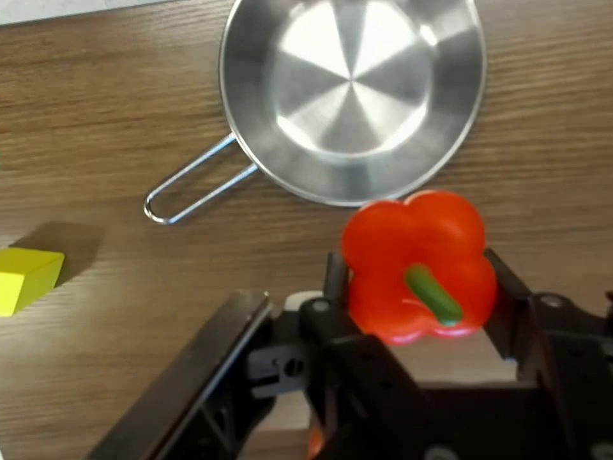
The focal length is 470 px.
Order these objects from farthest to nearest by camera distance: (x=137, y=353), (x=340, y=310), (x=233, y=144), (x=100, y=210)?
(x=137, y=353)
(x=100, y=210)
(x=233, y=144)
(x=340, y=310)

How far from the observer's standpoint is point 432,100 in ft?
0.864

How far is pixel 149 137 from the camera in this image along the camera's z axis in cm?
29.3

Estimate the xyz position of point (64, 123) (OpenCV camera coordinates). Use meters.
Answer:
(-0.147, -0.065, 0.296)

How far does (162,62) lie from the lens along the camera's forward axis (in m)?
0.280

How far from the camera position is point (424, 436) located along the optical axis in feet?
0.238

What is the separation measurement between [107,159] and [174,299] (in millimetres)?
99

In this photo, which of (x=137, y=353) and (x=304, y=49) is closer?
(x=304, y=49)

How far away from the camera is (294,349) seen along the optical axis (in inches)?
4.60

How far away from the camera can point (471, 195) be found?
282 millimetres

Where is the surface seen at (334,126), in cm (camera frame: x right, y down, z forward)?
(1.7, -6.1, 27.3)

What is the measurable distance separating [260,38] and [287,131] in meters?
0.052

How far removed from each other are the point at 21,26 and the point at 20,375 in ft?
0.769

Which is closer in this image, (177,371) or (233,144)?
(177,371)

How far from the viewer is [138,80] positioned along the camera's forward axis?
0.932 feet

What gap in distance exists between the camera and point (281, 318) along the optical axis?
0.128m

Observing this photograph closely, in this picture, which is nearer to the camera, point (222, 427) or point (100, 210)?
point (222, 427)

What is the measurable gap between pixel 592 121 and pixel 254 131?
0.195 m

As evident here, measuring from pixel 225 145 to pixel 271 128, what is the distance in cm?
3.0

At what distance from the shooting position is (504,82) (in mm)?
264

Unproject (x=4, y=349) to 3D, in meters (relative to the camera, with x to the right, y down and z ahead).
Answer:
(-0.211, 0.084, 0.341)

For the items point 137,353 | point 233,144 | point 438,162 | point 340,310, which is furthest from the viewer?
point 137,353

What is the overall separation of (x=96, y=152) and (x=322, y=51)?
6.00 inches
